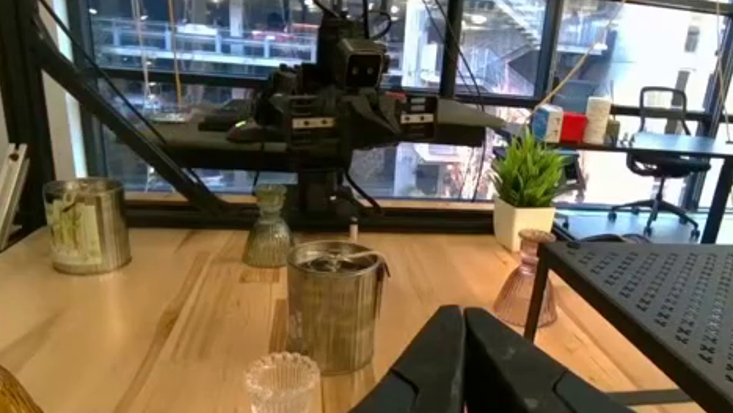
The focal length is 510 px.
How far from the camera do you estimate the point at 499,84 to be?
3331 mm

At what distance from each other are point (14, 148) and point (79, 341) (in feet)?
1.165

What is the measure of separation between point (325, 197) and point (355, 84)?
0.651 ft

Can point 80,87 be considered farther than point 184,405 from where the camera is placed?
Yes

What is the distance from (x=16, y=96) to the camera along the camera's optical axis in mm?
673

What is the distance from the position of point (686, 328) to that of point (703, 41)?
400.3 cm

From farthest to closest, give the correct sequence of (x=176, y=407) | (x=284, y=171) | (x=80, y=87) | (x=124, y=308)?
1. (x=284, y=171)
2. (x=80, y=87)
3. (x=124, y=308)
4. (x=176, y=407)

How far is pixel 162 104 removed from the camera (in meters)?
3.239

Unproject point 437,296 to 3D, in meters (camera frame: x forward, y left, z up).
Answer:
(0.562, -0.080, -0.101)

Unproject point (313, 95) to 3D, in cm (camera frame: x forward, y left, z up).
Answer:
(58.3, 5.7, 12.3)

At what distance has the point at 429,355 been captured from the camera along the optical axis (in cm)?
7.7

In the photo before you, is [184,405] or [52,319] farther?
[52,319]

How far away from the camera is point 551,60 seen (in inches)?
129.54

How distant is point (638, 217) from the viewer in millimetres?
3677

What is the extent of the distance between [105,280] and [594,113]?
2410 millimetres

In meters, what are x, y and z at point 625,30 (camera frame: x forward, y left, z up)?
(3.284, -1.726, 1.173)

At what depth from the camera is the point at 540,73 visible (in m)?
3.322

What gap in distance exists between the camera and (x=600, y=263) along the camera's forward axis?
0.960 ft

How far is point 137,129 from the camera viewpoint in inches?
27.66

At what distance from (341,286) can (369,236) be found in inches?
13.89

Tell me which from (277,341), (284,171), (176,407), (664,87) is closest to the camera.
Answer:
(176,407)

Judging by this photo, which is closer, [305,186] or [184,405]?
[184,405]

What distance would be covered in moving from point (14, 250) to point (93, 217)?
150 millimetres
